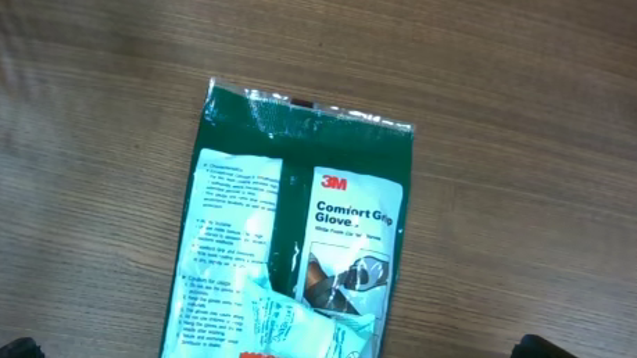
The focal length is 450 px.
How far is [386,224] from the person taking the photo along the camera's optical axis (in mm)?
282

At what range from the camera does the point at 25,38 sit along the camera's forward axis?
270mm

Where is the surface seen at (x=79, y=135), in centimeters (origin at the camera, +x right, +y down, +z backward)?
(-14.6, -2.7, -26.5)

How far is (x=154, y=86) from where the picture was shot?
0.924ft

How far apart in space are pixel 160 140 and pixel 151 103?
0.025 meters

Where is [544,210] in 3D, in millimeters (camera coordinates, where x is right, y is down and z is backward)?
(156, 22, -323)

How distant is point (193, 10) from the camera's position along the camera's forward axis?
0.299 meters

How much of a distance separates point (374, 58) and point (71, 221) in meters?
0.223

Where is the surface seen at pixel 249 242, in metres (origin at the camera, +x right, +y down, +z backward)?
(-0.041, 0.037, -0.260)

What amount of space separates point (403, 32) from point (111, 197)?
22.7 cm

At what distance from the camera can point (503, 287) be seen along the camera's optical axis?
0.304 meters

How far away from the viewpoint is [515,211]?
318 millimetres

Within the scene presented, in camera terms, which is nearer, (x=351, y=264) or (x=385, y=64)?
(x=351, y=264)

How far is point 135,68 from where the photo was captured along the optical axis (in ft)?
0.924

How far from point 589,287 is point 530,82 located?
15.0cm

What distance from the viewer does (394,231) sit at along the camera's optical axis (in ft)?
0.930

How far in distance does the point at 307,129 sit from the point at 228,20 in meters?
0.093

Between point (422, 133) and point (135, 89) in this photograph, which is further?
point (422, 133)

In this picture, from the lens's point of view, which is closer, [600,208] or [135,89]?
[135,89]

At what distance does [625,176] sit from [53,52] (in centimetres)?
40.2

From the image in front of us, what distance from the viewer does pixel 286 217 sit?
26.7 centimetres
